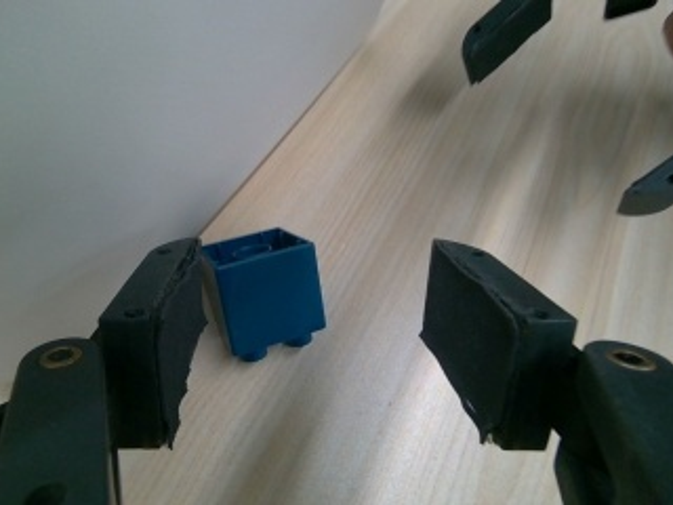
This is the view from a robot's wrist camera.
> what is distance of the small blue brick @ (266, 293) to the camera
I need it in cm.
13.6
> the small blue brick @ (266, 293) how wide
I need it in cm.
3.3
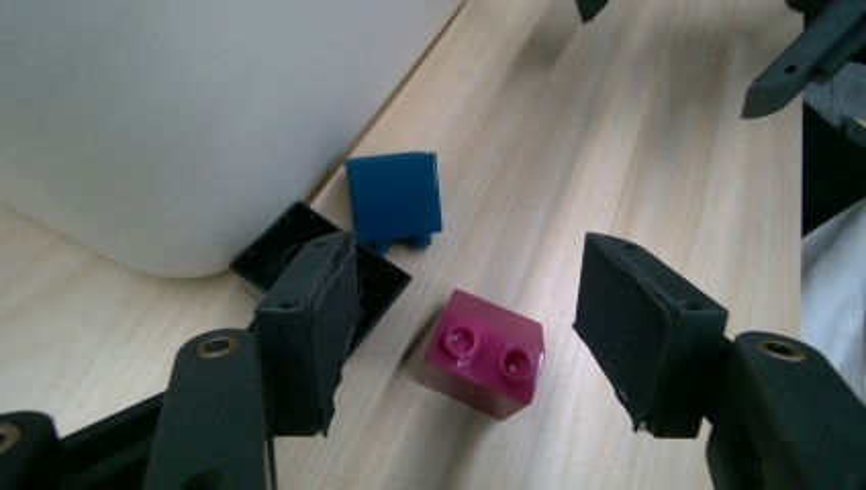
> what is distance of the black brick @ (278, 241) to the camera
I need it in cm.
14.3
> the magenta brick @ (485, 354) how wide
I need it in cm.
3.2
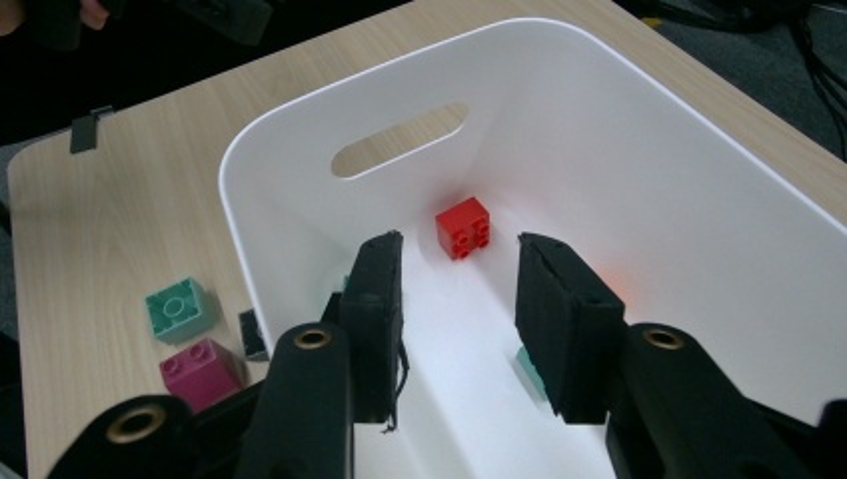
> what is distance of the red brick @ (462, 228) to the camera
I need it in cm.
28.4
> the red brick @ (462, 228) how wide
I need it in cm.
3.6
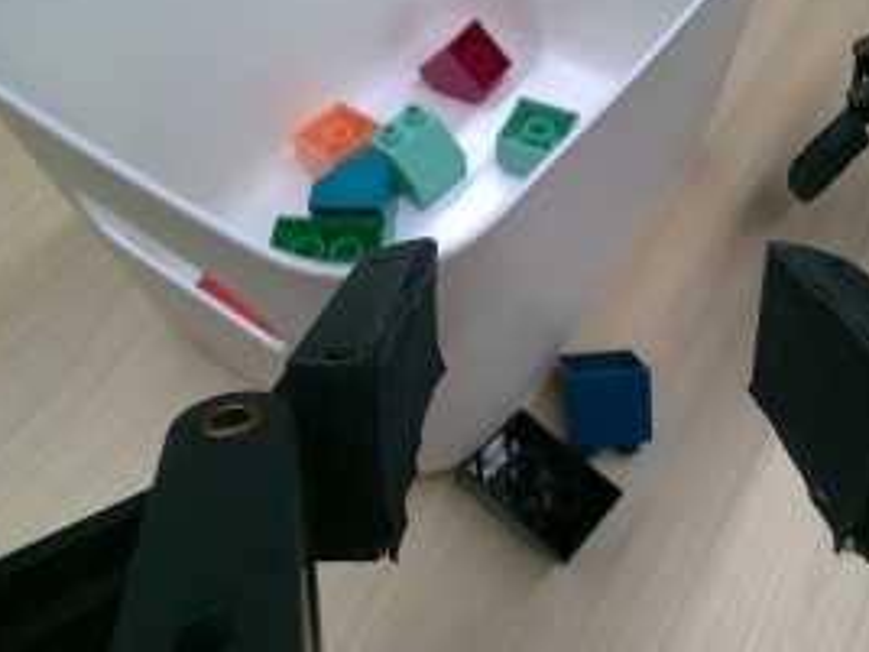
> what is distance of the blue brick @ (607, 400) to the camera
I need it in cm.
26.1
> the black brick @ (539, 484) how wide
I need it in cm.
3.3
